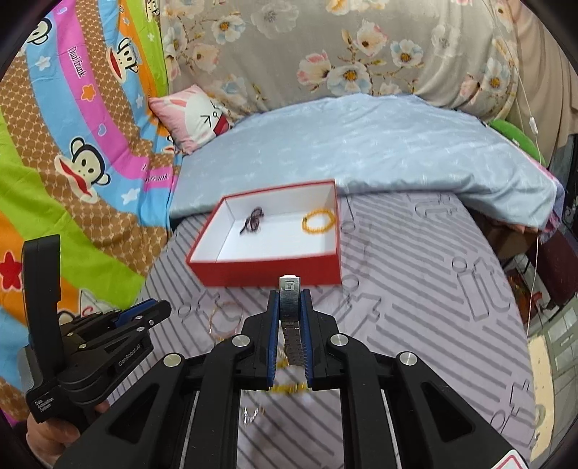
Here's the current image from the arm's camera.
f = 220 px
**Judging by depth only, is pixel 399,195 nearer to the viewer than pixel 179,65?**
Yes.

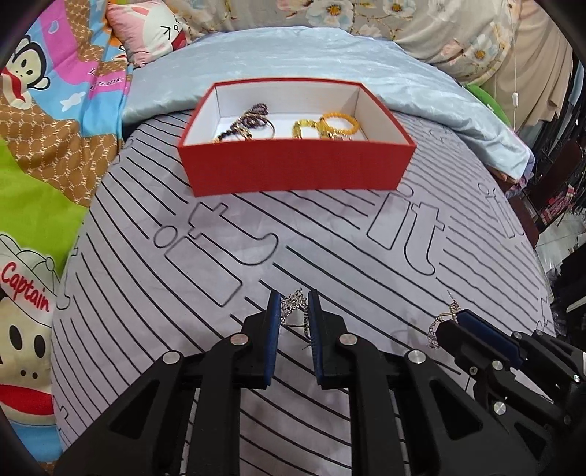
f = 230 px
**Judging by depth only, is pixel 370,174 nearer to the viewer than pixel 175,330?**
No.

